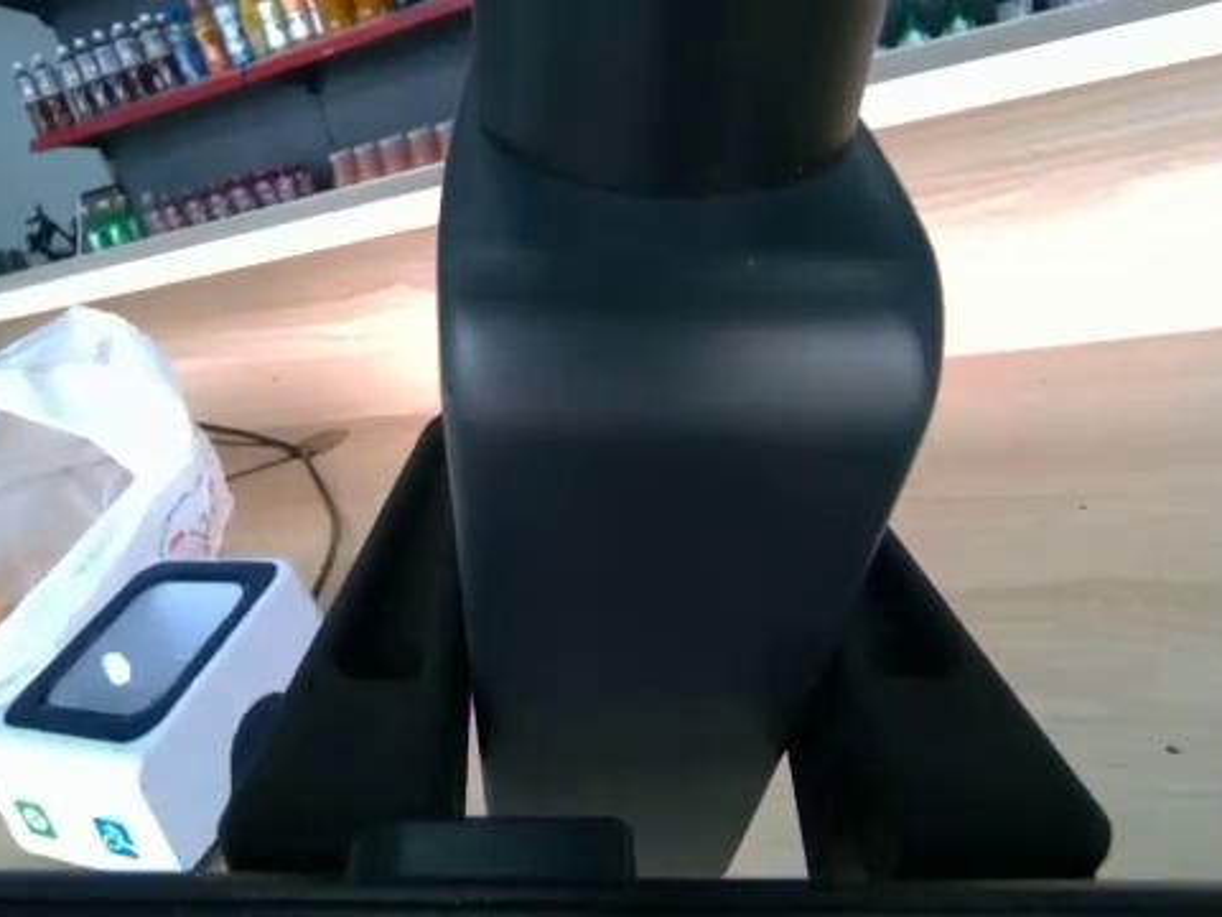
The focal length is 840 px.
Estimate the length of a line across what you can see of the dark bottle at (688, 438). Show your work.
Real size ≈ 3.4 cm
Edges: (446, 438), (920, 438)
Size in the image = 920 − 446 = 474 px
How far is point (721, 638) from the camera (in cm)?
7.5
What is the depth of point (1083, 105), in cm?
39.5
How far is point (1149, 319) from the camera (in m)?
0.438
